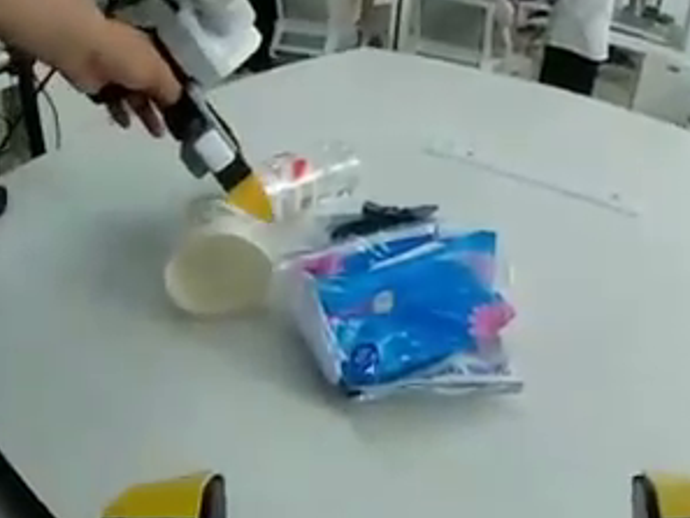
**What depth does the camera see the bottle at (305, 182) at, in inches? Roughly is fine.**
18 inches.

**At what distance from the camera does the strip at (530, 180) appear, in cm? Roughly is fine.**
57 centimeters.

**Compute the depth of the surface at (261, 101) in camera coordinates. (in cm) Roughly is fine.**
78 centimeters.

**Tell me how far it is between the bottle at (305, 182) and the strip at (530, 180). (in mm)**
289 millimeters.

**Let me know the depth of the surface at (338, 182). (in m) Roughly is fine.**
0.48 meters.

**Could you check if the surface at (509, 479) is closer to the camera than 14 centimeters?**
Nope.

